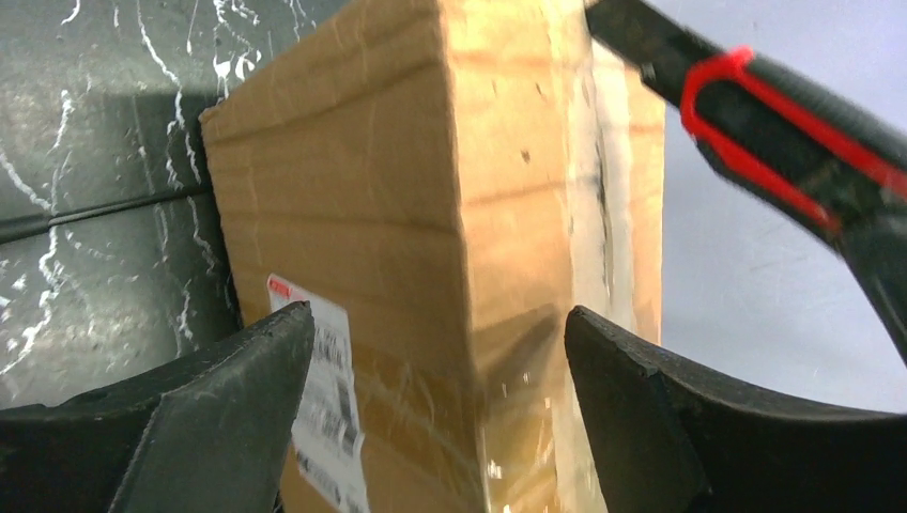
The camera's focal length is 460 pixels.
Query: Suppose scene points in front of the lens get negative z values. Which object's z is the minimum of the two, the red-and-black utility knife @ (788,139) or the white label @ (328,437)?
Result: the white label
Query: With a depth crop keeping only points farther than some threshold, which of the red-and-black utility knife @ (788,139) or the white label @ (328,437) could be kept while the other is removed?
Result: the white label
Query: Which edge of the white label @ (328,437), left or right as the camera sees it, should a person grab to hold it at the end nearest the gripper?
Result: right
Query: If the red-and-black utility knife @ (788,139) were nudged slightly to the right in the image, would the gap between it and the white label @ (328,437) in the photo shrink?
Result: no
